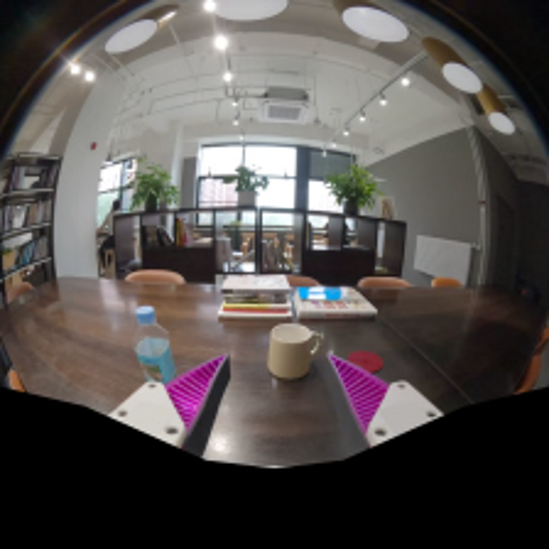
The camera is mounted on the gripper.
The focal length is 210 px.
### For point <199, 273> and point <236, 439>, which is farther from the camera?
Point <199, 273>

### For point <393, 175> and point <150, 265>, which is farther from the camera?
Point <393, 175>

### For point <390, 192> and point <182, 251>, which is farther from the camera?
Point <390, 192>

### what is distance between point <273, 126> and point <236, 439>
~6.50 m

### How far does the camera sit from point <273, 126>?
~5.01 m

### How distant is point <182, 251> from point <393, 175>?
~4.98 m

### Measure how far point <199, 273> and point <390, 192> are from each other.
~4.81 m

